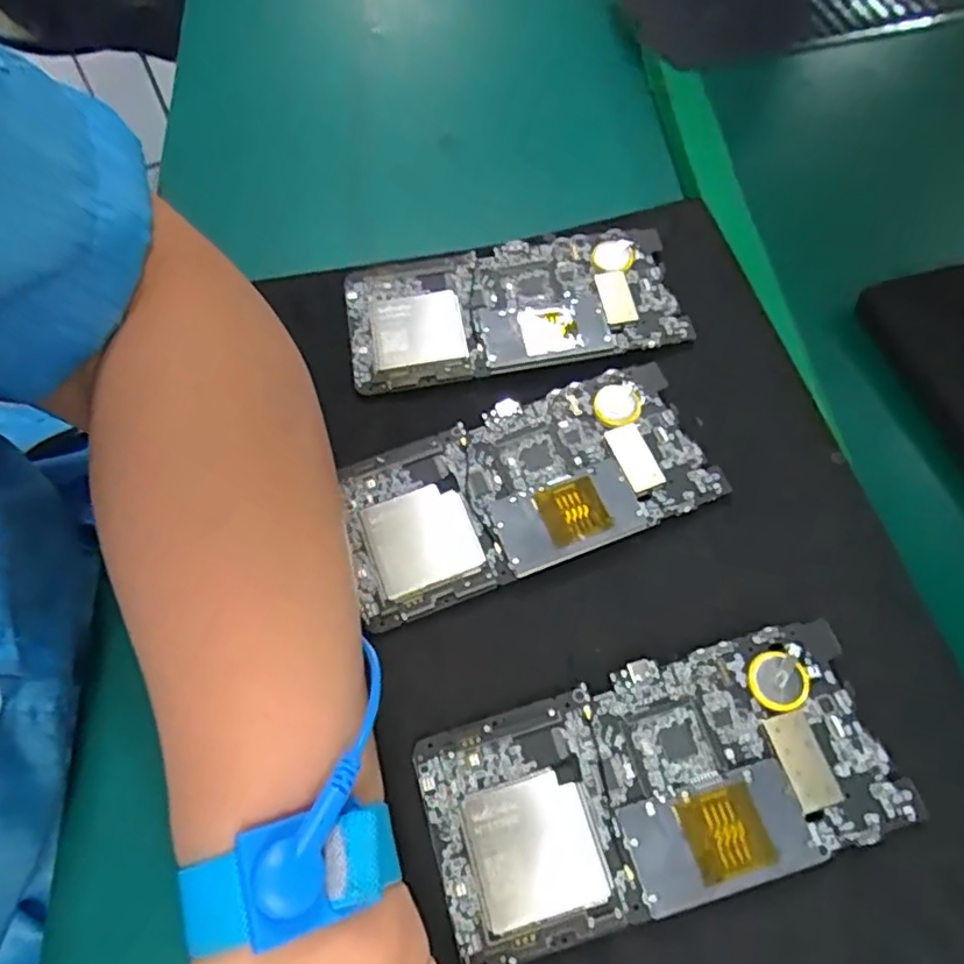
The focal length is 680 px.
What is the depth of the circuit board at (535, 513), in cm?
28.1
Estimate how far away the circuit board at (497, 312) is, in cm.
32.1
